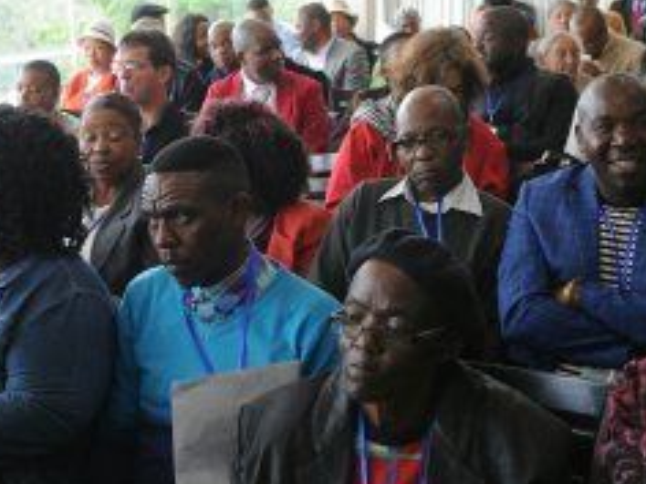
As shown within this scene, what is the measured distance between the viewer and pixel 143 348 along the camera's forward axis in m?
2.24

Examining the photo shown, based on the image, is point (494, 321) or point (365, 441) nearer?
point (365, 441)

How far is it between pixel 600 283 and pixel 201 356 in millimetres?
1023

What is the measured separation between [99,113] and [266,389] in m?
1.54

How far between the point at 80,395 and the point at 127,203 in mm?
1138

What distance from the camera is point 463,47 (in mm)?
4376

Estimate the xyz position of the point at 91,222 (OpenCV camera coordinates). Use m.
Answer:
(-0.63, -0.05, 3.28)

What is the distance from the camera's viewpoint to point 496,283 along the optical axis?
296cm

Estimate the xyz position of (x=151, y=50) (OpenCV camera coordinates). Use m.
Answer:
(-0.69, -0.77, 4.83)

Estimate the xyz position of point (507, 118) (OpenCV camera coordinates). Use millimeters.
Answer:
(759, -507, 4990)

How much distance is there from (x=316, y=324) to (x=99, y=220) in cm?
119

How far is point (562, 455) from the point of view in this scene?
1712mm

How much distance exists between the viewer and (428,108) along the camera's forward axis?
3032mm

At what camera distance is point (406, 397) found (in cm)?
174

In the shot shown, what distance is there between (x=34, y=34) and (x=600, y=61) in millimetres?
3603

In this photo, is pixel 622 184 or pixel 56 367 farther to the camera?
pixel 622 184

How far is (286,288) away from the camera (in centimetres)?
221

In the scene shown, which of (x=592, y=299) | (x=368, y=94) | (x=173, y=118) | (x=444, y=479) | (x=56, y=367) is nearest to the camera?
(x=444, y=479)

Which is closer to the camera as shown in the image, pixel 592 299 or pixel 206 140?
pixel 206 140

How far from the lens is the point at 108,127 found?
3304 millimetres

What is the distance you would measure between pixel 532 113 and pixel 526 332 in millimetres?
2347

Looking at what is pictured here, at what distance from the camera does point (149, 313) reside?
225 centimetres

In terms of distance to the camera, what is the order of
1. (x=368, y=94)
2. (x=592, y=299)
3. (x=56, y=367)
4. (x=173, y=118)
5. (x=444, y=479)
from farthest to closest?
(x=368, y=94), (x=173, y=118), (x=592, y=299), (x=56, y=367), (x=444, y=479)
